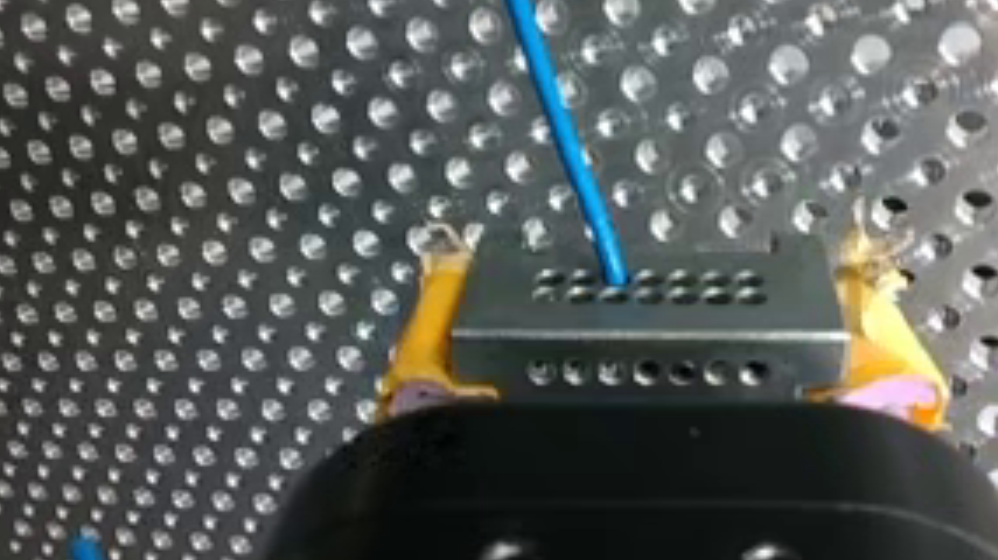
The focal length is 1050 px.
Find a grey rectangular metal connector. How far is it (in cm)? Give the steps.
Pixel: (723, 323)
Edge pixels: (456, 318), (842, 318)
Span in pixels = 842 − 456 = 386 px
Actual span ≈ 4.1 cm
Depth = focal length × actual span ÷ span in pixels = 1050 × 4.1 ÷ 386 = 11.2 cm
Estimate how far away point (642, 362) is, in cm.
11.3
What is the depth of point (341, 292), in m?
0.33
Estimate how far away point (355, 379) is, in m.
0.34
